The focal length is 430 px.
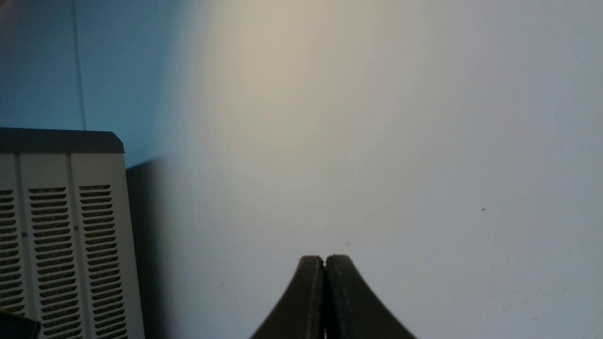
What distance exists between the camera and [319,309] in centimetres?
8.9

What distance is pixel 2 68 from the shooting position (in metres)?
0.72

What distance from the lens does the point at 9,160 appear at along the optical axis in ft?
1.48

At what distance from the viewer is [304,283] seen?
9.7cm

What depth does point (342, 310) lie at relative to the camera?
0.283ft

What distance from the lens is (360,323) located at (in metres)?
0.08

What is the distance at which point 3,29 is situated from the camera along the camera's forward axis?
2.334ft
